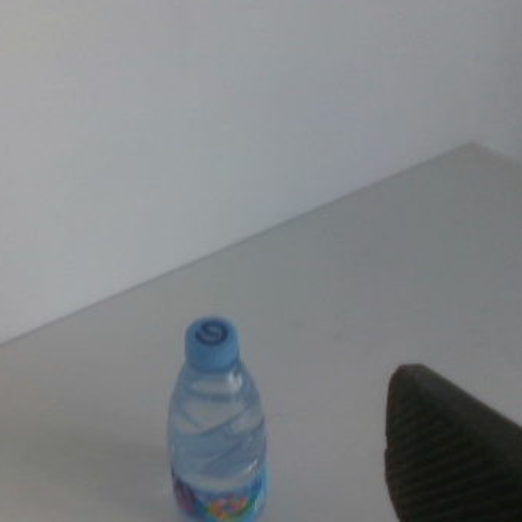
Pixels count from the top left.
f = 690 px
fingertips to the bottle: 12.2 in.
